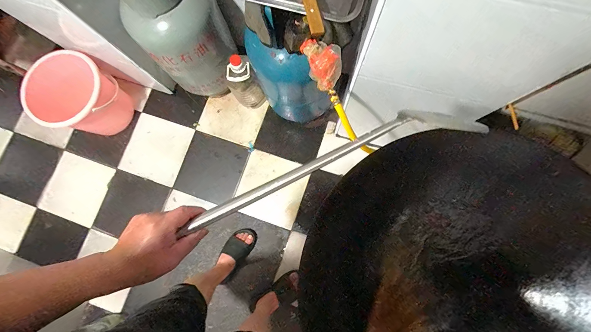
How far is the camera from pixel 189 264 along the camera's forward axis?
122.4 centimetres

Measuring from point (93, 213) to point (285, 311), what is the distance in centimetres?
104.0

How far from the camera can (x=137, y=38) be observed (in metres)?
1.017

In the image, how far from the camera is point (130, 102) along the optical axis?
1.567 m

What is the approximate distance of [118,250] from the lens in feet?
1.120

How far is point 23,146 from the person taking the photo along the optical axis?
1340 millimetres

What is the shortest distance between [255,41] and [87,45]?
2.565 ft

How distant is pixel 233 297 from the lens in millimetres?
1199

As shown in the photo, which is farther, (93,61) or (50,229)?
(50,229)

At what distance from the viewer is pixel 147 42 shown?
103.7 centimetres

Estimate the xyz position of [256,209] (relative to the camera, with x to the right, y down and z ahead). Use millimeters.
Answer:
(-178, 198, 1264)

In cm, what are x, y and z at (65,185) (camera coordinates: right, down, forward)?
(-112.8, 9.8, 135.6)

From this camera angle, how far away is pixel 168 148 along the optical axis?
4.372 ft

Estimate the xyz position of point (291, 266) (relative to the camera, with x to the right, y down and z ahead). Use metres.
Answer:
(-0.018, 0.449, 1.228)

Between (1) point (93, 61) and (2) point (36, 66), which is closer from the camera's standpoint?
(2) point (36, 66)

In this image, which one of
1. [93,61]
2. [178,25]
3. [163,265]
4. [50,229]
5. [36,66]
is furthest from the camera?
[50,229]

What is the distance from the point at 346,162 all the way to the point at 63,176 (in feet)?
4.465

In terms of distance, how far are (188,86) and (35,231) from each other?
106.8cm

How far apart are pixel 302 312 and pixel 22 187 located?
1.509 m

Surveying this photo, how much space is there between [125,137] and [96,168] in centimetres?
21.6

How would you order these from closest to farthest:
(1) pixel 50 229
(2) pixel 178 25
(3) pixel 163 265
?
(3) pixel 163 265, (2) pixel 178 25, (1) pixel 50 229

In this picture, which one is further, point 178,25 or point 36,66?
point 36,66

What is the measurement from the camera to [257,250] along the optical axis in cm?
123.3
